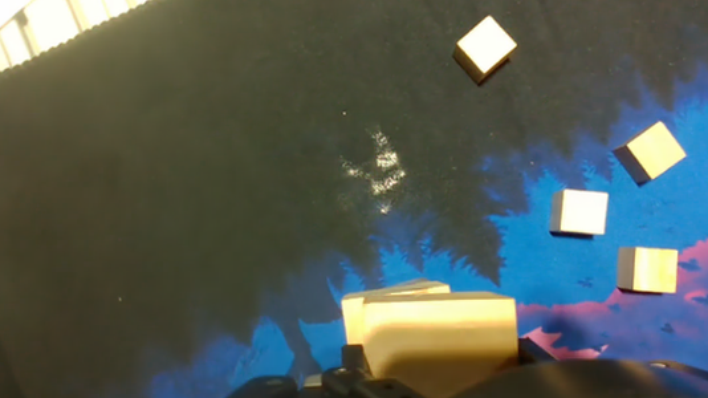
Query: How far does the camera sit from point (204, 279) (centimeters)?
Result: 46.2 centimetres
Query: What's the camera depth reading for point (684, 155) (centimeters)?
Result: 45.5 centimetres
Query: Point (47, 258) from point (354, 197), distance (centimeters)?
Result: 24.7 centimetres
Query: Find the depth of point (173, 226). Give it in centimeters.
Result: 46.6 centimetres
